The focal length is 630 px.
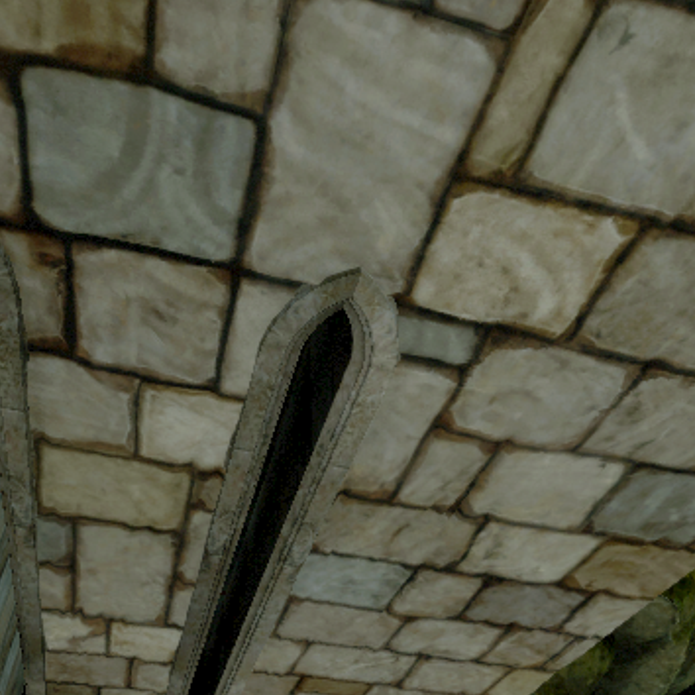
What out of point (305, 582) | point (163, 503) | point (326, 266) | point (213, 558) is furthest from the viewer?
point (305, 582)

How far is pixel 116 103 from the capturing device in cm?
127

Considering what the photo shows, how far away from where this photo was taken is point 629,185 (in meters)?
1.43

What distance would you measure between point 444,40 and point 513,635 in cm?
237

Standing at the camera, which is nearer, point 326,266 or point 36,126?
point 36,126

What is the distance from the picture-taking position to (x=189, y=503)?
2017mm

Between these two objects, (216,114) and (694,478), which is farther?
(694,478)

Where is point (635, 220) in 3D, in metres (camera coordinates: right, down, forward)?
(0.62, -0.26, 1.49)

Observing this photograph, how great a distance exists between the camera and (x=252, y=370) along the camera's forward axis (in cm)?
167

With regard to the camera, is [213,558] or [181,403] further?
[213,558]

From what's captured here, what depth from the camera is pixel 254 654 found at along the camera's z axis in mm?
2657

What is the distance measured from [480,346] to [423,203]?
0.44m

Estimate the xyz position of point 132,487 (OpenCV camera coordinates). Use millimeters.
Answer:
(-699, 458, 1944)

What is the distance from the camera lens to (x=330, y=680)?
2888mm

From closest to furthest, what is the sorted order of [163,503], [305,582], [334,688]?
[163,503] < [305,582] < [334,688]

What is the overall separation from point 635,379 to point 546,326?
0.33 m

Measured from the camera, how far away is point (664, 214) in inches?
58.5

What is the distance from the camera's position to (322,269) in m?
1.51

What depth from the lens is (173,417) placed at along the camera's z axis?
177 centimetres

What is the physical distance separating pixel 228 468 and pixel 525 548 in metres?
1.14

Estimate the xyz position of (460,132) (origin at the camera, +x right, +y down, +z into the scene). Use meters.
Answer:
(0.22, -0.41, 1.35)

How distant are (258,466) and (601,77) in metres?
1.33

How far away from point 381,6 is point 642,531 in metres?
1.86
